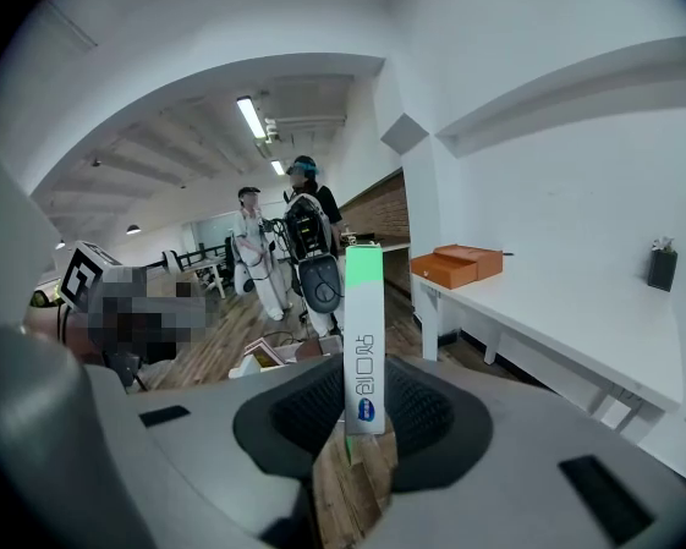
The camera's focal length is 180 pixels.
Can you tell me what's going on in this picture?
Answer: A gripper holds up a slim white and green box in a white-walled room with a wooden floor, while people wearing caps stand behind it near some equipment.
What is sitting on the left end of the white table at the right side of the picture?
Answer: An orange-brown box
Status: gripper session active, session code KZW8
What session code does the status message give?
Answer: The session code is KZW8.
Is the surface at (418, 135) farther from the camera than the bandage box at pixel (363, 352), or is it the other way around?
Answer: surface at (418, 135)
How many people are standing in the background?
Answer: Two people are standing in the background.
